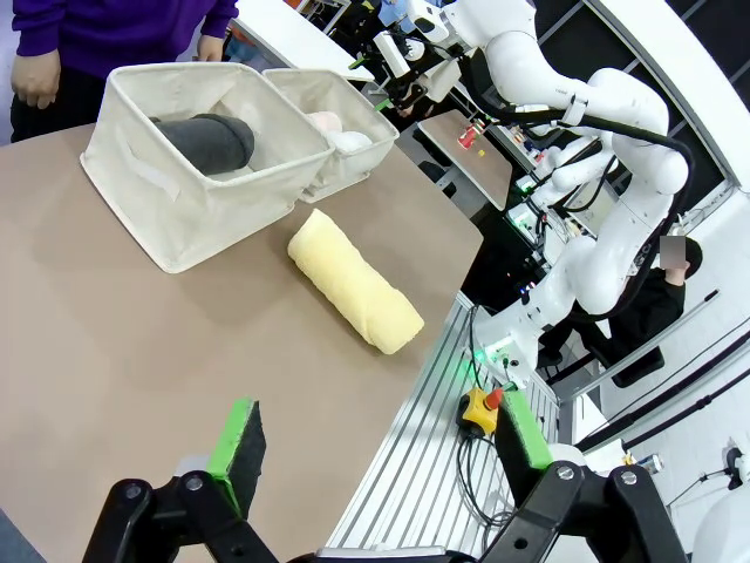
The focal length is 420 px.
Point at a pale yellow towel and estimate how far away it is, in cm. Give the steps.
Location: (321, 251)
Opposite edges: (302, 228), (407, 342)
Apparent size = √((407 − 302)² + (342 − 228)²) = 155 px
Real size ≈ 20.6 cm
Depth = focal length × real size / apparent size = 420 × 20.6 / 155 = 55.8 cm
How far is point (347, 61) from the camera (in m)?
1.518
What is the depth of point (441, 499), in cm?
70.2
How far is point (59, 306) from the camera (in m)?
0.330
